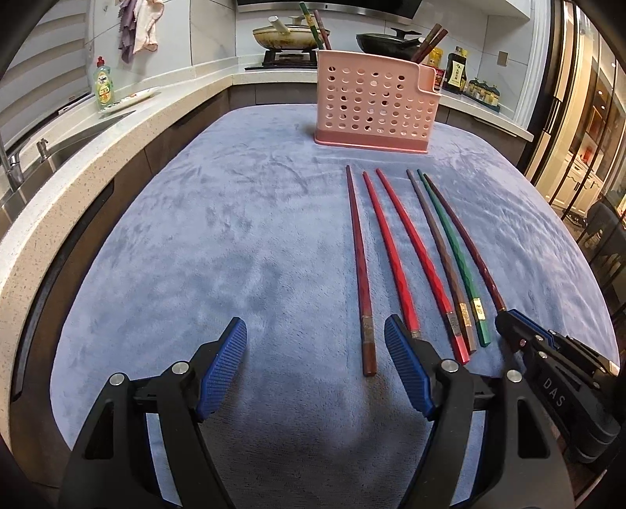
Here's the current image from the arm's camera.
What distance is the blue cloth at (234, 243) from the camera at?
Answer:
19.0 centimetres
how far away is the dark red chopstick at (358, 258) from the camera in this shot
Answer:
18.4 centimetres
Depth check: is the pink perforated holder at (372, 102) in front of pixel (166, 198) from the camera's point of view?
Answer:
no
